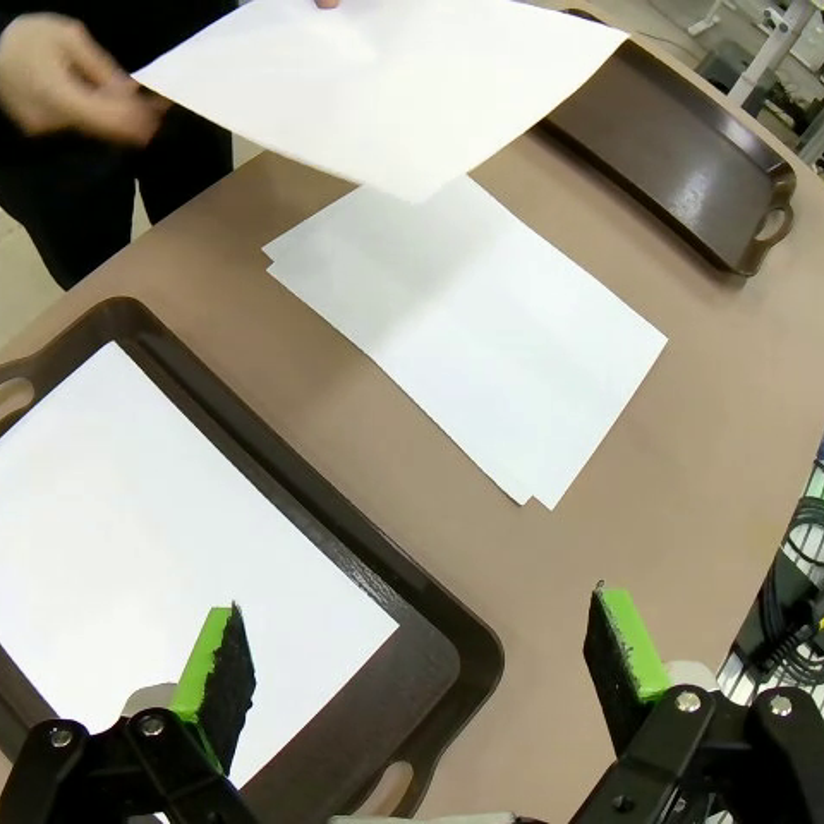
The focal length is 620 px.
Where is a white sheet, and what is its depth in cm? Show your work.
Pixel: (507, 342)
Opposite edges: (334, 205), (605, 431)
Span in pixels = √((605 − 334)² + (431 − 205)²) = 353 px
Real span ≈ 30.6 cm
Depth = focal length × real span / span in pixels = 620 × 30.6 / 353 = 53.7 cm
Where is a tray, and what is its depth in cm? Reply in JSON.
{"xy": [411, 699], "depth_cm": 39.2}
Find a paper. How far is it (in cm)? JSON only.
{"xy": [95, 536], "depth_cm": 39.1}
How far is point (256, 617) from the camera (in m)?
0.39
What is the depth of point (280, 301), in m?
0.48
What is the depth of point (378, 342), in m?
0.48
